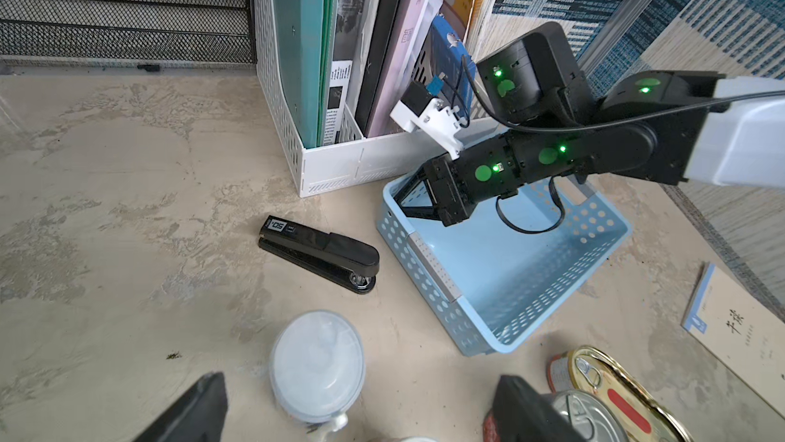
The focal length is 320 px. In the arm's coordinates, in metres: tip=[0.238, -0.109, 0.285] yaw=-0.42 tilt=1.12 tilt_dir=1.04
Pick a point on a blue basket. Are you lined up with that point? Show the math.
Blue basket: pixel (492, 277)
Going straight down, the gripper lands at: (320, 429)
Offset right in the image: about 0.235 m
Offset up in the image: about 0.174 m
Image right, in the arm's axes = (cos(yaw), sin(yaw)) = (cos(-0.42), sin(-0.42)) = (0.913, -0.408)
Image up, in the arm's axes = (-sin(yaw), cos(yaw)) = (0.408, 0.913)
Move = offset right * image right + offset up * image up = 0.235 * (0.913, -0.408) + 0.174 * (0.408, 0.913) = (0.286, 0.063) m
Goal = tip + move = (0.238, -0.109) + (0.286, 0.063) = (0.524, -0.046) m
Distance to move = sqrt(0.286^2 + 0.063^2) = 0.293 m
Lined up (within 0.02 m)? 0.293 >= 0.02, so no
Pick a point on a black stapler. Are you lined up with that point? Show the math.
Black stapler: pixel (342, 259)
Going straight down, the gripper lands at: (320, 429)
Offset right in the image: about 0.020 m
Offset up in the image: about 0.156 m
Image right, in the arm's axes = (cos(yaw), sin(yaw)) = (cos(-0.42), sin(-0.42)) = (0.913, -0.408)
Image up, in the arm's axes = (-sin(yaw), cos(yaw)) = (0.408, 0.913)
Move = offset right * image right + offset up * image up = 0.020 * (0.913, -0.408) + 0.156 * (0.408, 0.913) = (0.082, 0.134) m
Goal = tip + move = (0.238, -0.109) + (0.082, 0.134) = (0.320, 0.025) m
Distance to move = sqrt(0.082^2 + 0.134^2) = 0.157 m
Lined up (within 0.02 m)? 0.157 >= 0.02, so no
